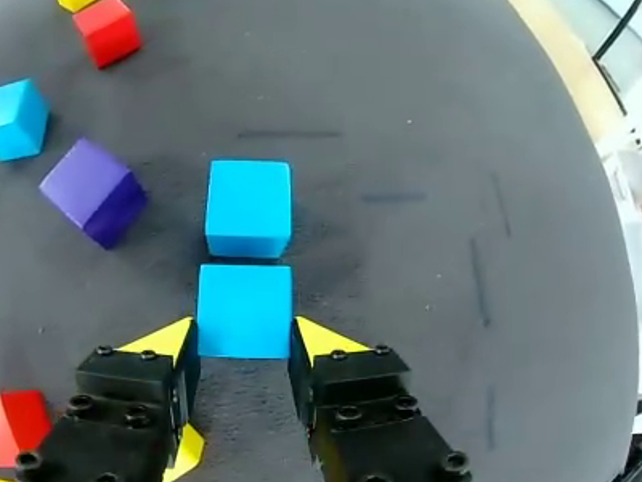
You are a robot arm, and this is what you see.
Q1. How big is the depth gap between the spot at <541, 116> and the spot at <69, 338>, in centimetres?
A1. 11.6 cm

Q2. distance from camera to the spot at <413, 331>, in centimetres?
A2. 14.9 cm

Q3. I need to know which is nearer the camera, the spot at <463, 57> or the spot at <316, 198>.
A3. the spot at <316, 198>

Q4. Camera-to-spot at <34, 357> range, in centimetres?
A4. 10.3 cm

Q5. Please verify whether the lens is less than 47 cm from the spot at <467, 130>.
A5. yep

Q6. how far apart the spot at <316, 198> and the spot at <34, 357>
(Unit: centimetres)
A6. 15.1 cm

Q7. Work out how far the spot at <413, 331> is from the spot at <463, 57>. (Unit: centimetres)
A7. 20.9 cm

